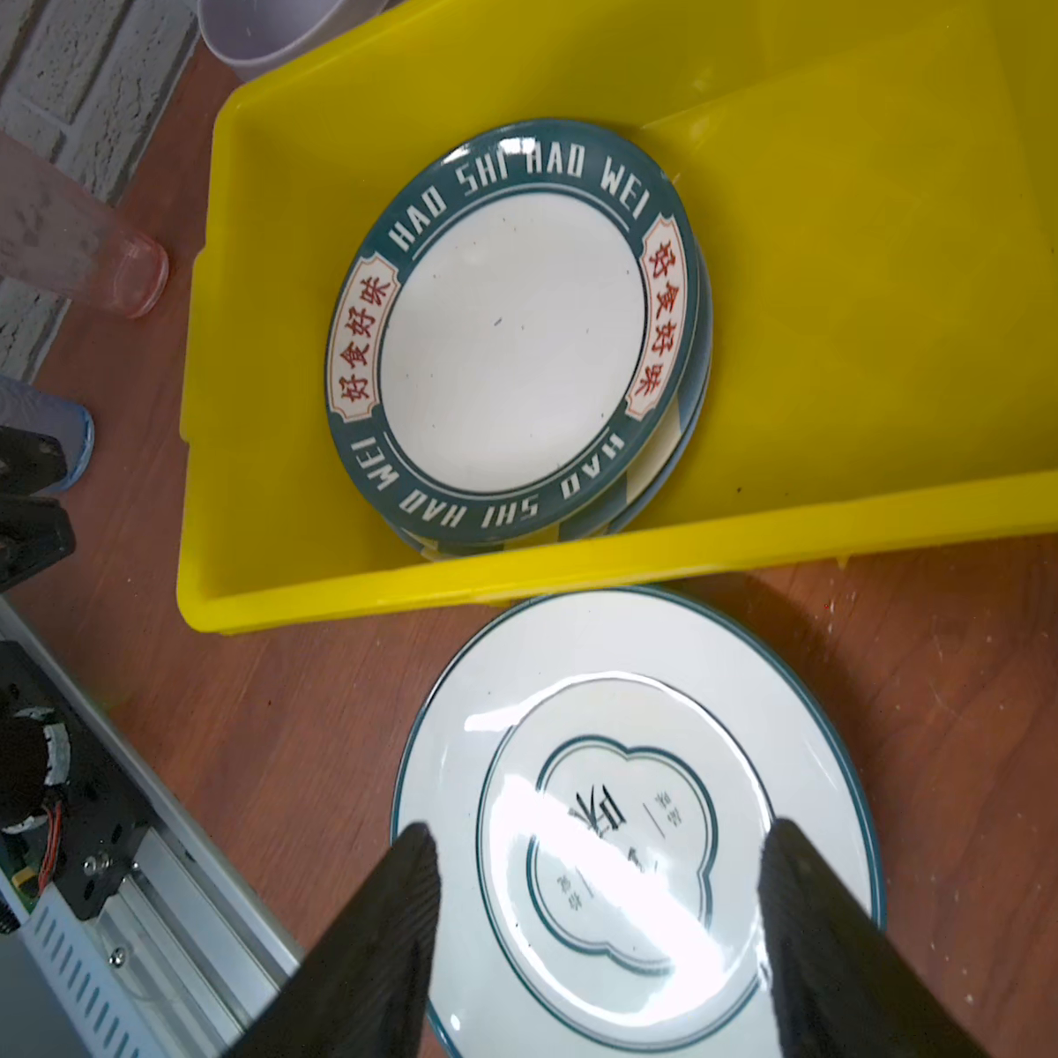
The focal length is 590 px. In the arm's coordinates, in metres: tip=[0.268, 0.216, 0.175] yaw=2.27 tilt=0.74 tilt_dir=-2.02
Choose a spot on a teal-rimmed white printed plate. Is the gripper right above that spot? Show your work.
Teal-rimmed white printed plate: pixel (616, 740)
Going straight down, the gripper lands at: (727, 727)
Error right in the image ≈ -0.048 m
Error up in the image ≈ -0.007 m
Image right, in the arm's axes = (cos(yaw), sin(yaw)) = (cos(2.27), sin(2.27)) = (-0.644, 0.765)
Image up, in the arm's axes = (-sin(yaw), cos(yaw)) = (-0.765, -0.644)
Move = error right * image right + error up * image up = -0.048 * (-0.644, 0.765) + (-0.007) * (-0.765, -0.644) = (0.036, -0.032) m
Target = tip + move = (0.268, 0.216) + (0.036, -0.032) = (0.304, 0.184) m
Distance to move = sqrt(0.036^2 + (-0.032)^2) = 0.048 m
Lined up (within 0.02 m)? 0.048 >= 0.02, so no
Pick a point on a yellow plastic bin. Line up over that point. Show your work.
Yellow plastic bin: pixel (1039, 328)
Going straight down, the gripper lands at: (727, 727)
Error right in the image ≈ 0.127 m
Error up in the image ≈ 0.143 m
Image right, in the arm's axes = (cos(yaw), sin(yaw)) = (cos(2.27), sin(2.27)) = (-0.644, 0.765)
Image up, in the arm's axes = (-sin(yaw), cos(yaw)) = (-0.765, -0.644)
Move = error right * image right + error up * image up = 0.127 * (-0.644, 0.765) + 0.143 * (-0.765, -0.644) = (-0.191, 0.005) m
Target = tip + move = (0.268, 0.216) + (-0.191, 0.005) = (0.077, 0.221) m
Distance to move = sqrt((-0.191)^2 + 0.005^2) = 0.191 m
Lined up already (within 0.02 m)? 0.191 >= 0.02, so no
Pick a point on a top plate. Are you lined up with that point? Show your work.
Top plate: pixel (510, 343)
Going straight down, the gripper lands at: (727, 727)
Error right in the image ≈ -0.101 m
Error up in the image ≈ 0.172 m
Image right, in the arm's axes = (cos(yaw), sin(yaw)) = (cos(2.27), sin(2.27)) = (-0.644, 0.765)
Image up, in the arm's axes = (-sin(yaw), cos(yaw)) = (-0.765, -0.644)
Move = error right * image right + error up * image up = -0.101 * (-0.644, 0.765) + 0.172 * (-0.765, -0.644) = (-0.067, -0.188) m
Target = tip + move = (0.268, 0.216) + (-0.067, -0.188) = (0.201, 0.028) m
Distance to move = sqrt((-0.067)^2 + (-0.188)^2) = 0.200 m
Lined up (within 0.02 m)? 0.200 >= 0.02, so no
